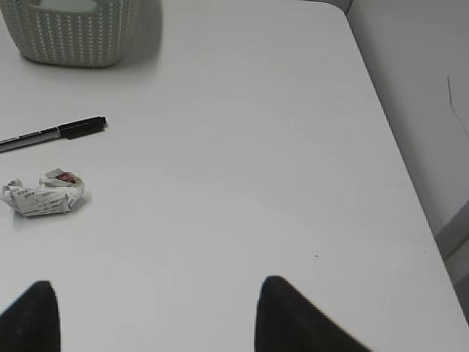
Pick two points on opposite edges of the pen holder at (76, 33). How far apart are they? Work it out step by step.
Physical size ≈ 12.7 cm
Edges: (10, 33), (132, 33)
Size in pixels = 132 - 10 = 122 px
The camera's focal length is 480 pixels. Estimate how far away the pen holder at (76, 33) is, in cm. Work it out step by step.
Depth = focal length × physical size / size in pixels = 480 × 12.7 / 122 = 50.0 cm
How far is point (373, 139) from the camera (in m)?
0.507
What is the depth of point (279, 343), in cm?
10.3
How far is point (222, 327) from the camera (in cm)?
36.3
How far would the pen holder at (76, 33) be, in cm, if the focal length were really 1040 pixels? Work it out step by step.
Depth = focal length × physical size / size in pixels = 1040 × 12.7 / 122 = 108.3 cm
